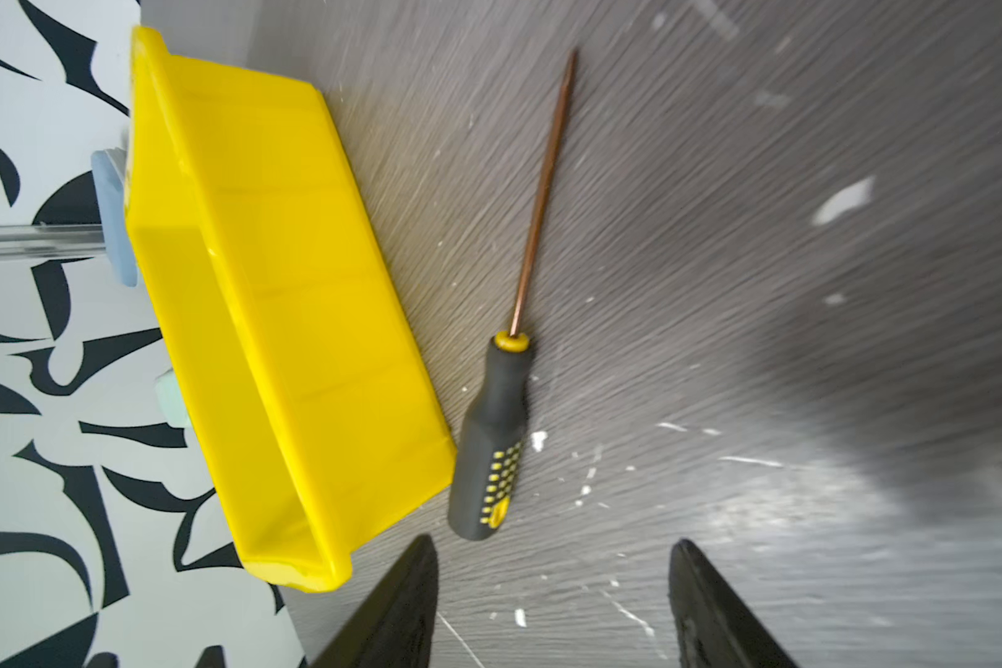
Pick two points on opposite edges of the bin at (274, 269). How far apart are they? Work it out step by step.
Actual size ≈ 21.6 cm
Edge pixels: (186, 58), (363, 545)
Apparent size = √((363 - 186)² + (545 - 58)²) = 518 px
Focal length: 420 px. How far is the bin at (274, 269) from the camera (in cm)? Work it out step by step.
Depth = focal length · actual size / apparent size = 420 · 21.6 / 518 = 17.5 cm
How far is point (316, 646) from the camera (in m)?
0.549
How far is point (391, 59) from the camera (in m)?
0.188
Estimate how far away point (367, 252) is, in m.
0.224
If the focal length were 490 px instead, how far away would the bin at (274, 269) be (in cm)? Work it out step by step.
Depth = focal length · actual size / apparent size = 490 · 21.6 / 518 = 20.4 cm
